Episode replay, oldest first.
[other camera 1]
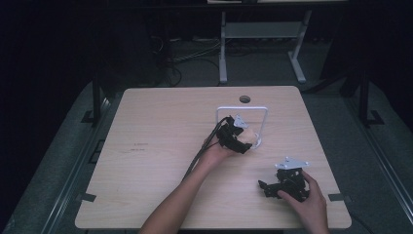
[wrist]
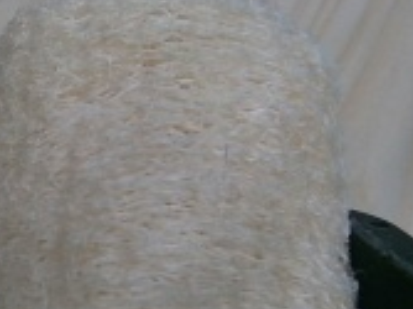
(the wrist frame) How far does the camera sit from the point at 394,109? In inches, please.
~7.6 inches.
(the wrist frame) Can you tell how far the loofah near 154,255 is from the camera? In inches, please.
~2.1 inches.
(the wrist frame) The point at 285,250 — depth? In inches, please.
~2.4 inches.
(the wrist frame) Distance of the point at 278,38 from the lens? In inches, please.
~2.8 inches.
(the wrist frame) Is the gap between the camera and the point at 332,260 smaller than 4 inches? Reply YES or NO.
YES.
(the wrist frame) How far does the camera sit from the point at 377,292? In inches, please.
~3.3 inches.
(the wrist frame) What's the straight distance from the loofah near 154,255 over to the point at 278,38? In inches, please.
~1.3 inches.
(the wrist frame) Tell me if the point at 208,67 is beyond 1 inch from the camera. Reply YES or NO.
YES.
